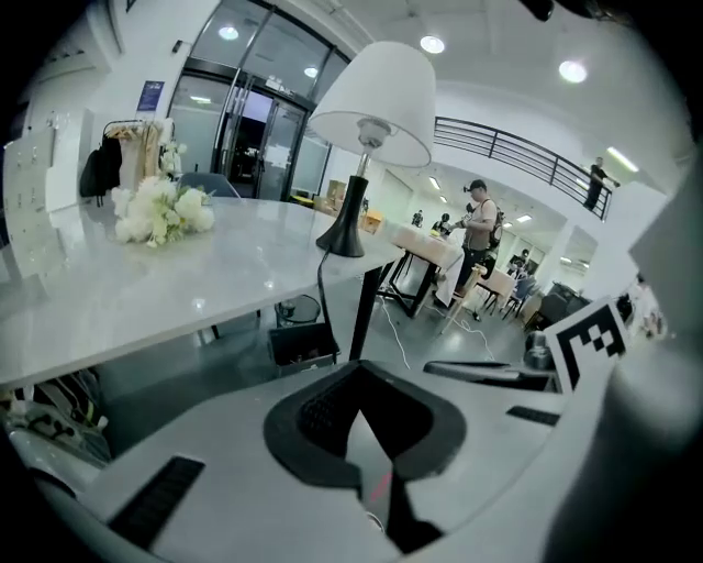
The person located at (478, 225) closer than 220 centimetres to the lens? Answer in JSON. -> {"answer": true}
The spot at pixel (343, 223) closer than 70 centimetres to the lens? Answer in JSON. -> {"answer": true}
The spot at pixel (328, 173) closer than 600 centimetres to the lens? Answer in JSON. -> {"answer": true}
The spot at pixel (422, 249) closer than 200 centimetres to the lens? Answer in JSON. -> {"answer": true}
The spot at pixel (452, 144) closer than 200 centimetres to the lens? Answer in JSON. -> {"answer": false}
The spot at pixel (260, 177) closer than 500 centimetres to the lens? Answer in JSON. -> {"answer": true}
